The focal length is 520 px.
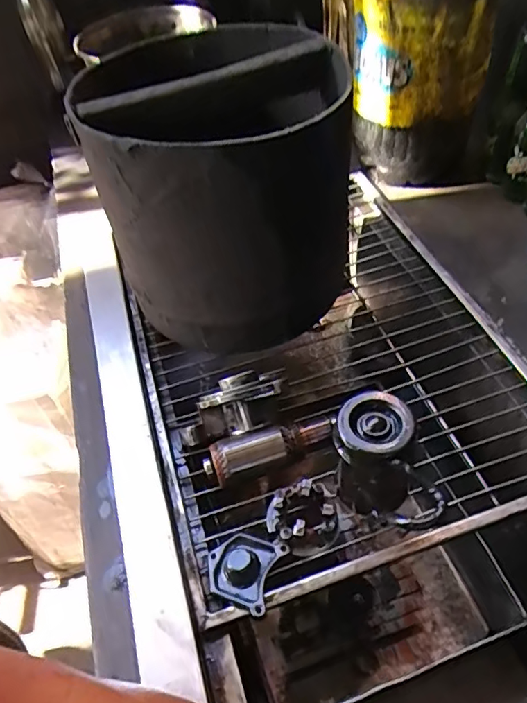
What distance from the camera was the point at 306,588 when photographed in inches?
18.65

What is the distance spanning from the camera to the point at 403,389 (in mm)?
603

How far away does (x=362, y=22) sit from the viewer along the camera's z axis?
698mm

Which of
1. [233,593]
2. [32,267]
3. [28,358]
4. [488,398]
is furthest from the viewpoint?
[32,267]

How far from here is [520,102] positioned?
2.393 ft

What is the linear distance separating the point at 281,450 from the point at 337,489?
67 millimetres

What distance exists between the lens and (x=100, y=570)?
18.93 inches

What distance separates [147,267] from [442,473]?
0.392 metres

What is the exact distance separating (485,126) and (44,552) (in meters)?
1.319

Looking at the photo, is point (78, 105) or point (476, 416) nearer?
point (78, 105)

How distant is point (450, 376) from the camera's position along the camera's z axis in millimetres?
612

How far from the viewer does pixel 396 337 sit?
2.150ft

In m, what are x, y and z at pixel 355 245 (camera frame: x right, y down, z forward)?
(0.148, -0.171, 0.839)

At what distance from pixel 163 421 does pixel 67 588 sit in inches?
38.82

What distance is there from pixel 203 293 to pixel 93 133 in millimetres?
192

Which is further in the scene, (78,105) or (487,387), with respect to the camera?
(487,387)

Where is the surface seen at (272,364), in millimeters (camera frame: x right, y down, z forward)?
(12, 16, 650)

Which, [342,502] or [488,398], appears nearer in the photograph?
[342,502]

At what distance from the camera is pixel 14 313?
0.929 metres

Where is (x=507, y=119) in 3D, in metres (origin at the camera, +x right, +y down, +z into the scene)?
(0.357, -0.340, 0.765)

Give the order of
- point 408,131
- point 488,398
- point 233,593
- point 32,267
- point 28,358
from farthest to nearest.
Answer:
1. point 32,267
2. point 28,358
3. point 408,131
4. point 488,398
5. point 233,593

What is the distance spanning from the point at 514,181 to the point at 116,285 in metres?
0.598

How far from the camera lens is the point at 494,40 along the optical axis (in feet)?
2.373
